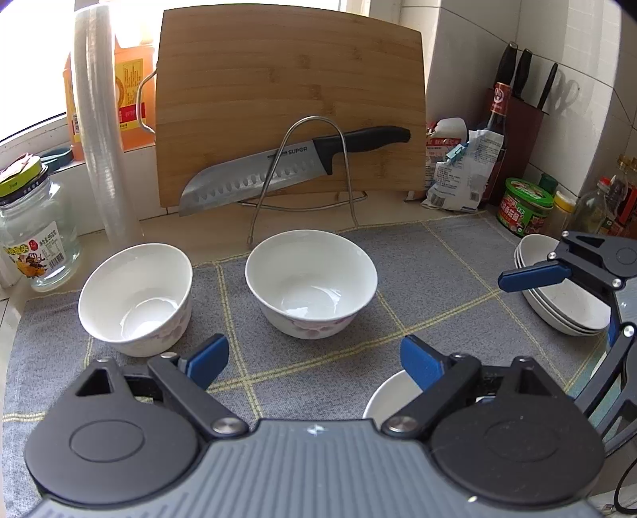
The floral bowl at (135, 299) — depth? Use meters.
0.251 meters
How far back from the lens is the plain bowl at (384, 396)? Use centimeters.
17.8 centimeters
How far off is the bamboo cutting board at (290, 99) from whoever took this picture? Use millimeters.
307 millimeters
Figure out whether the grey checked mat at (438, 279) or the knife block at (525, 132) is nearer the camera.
The grey checked mat
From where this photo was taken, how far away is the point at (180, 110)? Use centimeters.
27.2 centimeters
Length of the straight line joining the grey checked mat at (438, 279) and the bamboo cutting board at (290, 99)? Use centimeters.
27.6 centimeters
